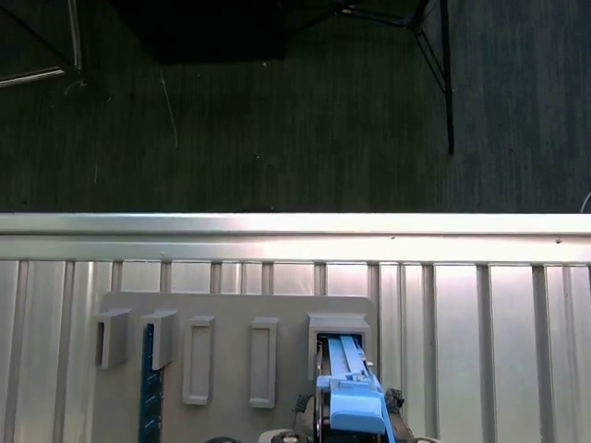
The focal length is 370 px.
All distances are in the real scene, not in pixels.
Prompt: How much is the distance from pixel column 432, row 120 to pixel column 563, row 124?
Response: 14.4in

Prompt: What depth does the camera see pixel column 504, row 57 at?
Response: 40.7in

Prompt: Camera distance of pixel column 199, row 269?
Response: 10.7in

